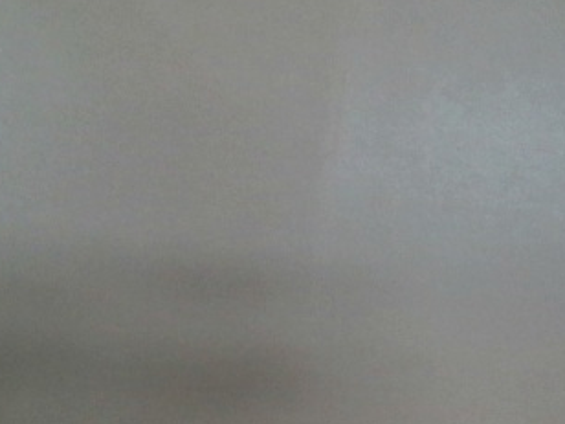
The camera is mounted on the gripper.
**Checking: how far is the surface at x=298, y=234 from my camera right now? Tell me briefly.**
The z-distance from the camera to the surface at x=298, y=234 is 589 millimetres.

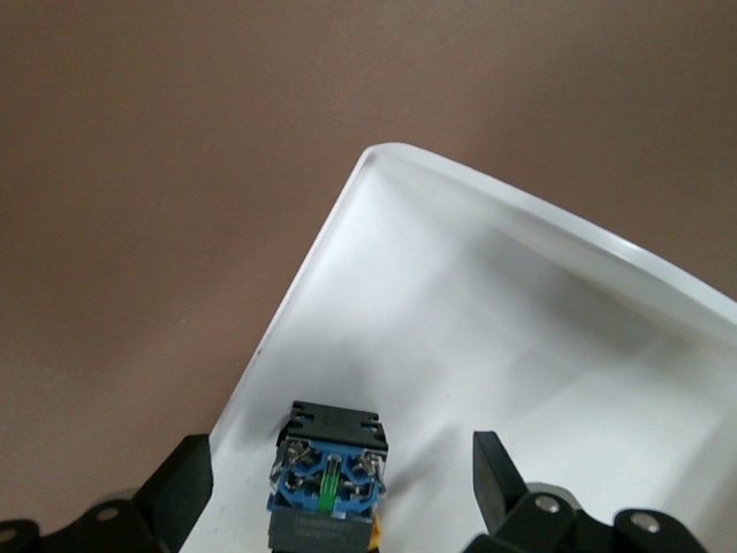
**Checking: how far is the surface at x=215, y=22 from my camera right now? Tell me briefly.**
The z-distance from the camera to the surface at x=215, y=22 is 331 millimetres.

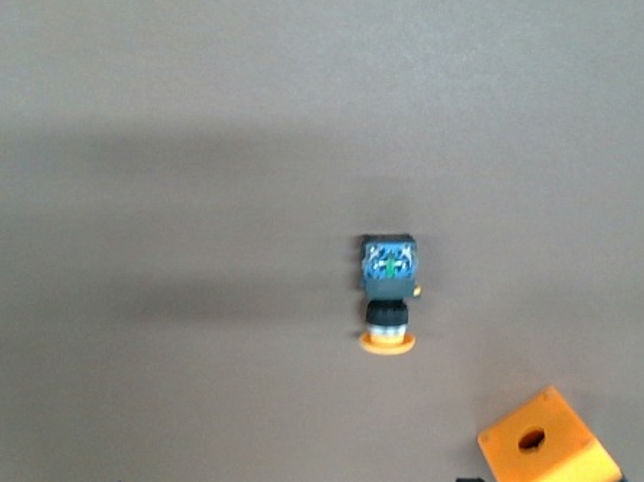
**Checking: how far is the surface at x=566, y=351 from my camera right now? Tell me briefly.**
The z-distance from the camera to the surface at x=566, y=351 is 407 millimetres.

